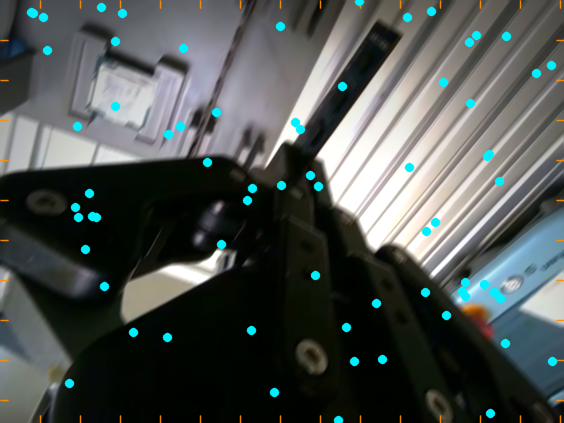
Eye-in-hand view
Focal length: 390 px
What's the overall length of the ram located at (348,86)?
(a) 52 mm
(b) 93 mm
a

